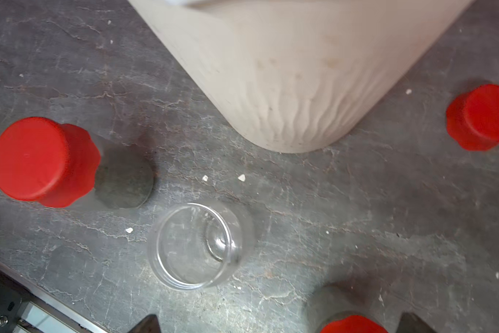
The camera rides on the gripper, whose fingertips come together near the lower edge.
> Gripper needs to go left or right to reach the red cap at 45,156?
Left
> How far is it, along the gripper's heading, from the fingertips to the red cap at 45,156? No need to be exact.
About 0.12 meters
